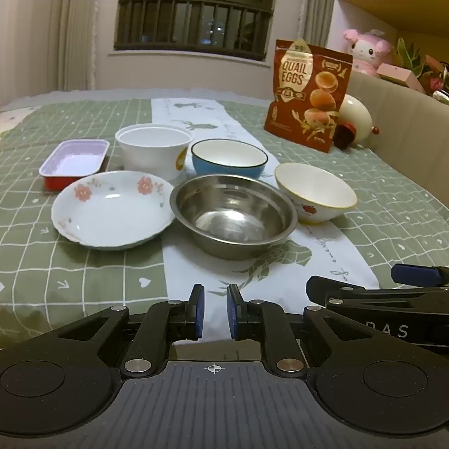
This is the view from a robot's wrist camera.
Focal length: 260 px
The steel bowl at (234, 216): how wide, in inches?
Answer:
6.1
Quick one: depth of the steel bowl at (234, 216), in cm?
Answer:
39.8
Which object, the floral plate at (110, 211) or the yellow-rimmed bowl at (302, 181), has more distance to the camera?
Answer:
yellow-rimmed bowl
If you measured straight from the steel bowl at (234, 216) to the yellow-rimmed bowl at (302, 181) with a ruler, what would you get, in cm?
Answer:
15.9
